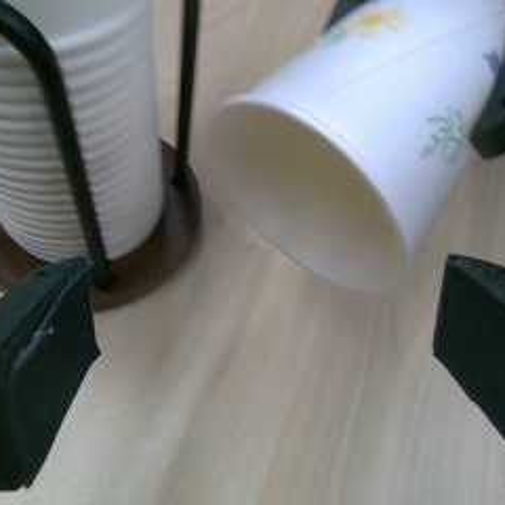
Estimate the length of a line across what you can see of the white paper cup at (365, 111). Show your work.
Real span ≈ 5.5 cm
Edge pixels: (285, 67), (464, 165)
Span in pixels = √((464 - 285)² + (165 - 67)²) = 204 px
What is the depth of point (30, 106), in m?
0.124
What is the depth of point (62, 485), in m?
0.158
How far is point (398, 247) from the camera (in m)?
0.111
